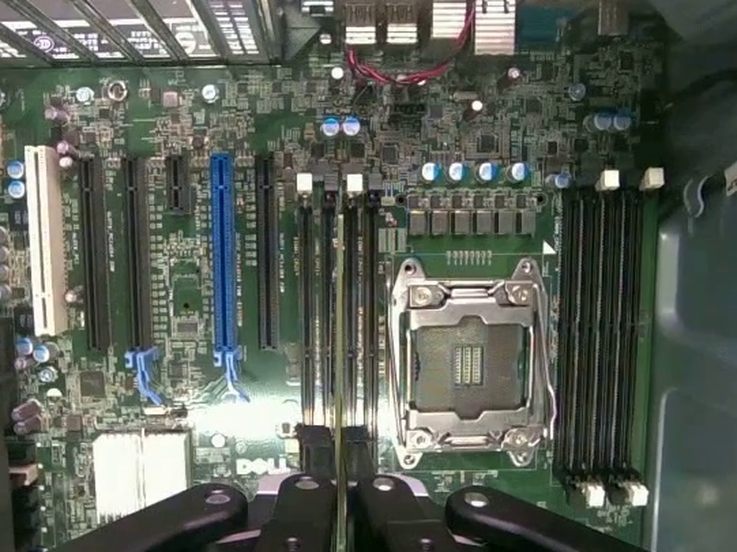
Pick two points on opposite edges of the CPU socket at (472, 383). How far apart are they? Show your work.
True span ≈ 8.4 cm
Opposite edges: (472, 280), (472, 450)
Span in the image = 450 - 280 = 170 px
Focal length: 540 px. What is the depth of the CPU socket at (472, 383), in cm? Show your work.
Depth = focal length * true span / span in the image = 540 * 8.4 / 170 = 26.7 cm
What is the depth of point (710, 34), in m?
0.196
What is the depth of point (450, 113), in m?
0.251
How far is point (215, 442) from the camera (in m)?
0.264
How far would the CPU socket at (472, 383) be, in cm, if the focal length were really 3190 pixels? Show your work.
Depth = focal length * true span / span in the image = 3190 * 8.4 / 170 = 157.6 cm
